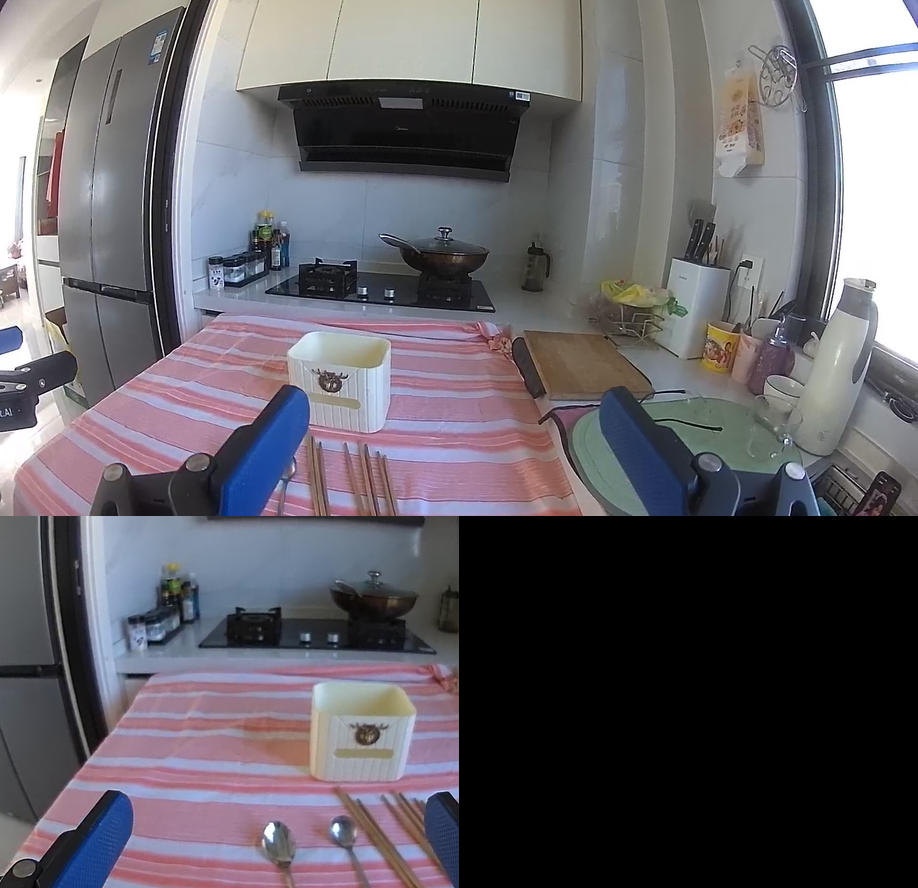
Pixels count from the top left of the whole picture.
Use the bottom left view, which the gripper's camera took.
- What depth does the camera see the slimmer spoon at (358, 867) at? A rough figure will do.
- 38 cm.
- The spot at pixel (160, 717): how much farther than the larger spoon at (287, 877)? A rough figure will do.
- 41 cm.
- The spot at pixel (12, 785) vs the cream ribbed utensil holder at (362, 731): is the first one farther from the camera?
- Yes.
- Is the spot at pixel (78, 527) or the spot at pixel (219, 646) the nearer one?
- The spot at pixel (78, 527).
